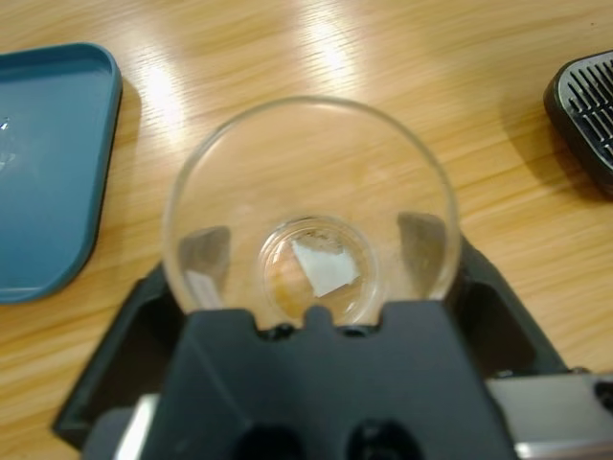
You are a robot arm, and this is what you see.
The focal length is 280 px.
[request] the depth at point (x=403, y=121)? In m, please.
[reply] 0.17 meters
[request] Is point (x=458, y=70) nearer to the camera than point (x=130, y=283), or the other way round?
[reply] Point (x=130, y=283)
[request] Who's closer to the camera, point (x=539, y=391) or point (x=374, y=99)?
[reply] Point (x=539, y=391)
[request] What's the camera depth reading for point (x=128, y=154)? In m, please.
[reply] 0.17 meters
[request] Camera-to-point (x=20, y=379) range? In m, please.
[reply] 0.14 meters
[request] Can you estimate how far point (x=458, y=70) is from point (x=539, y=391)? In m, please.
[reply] 0.20 meters
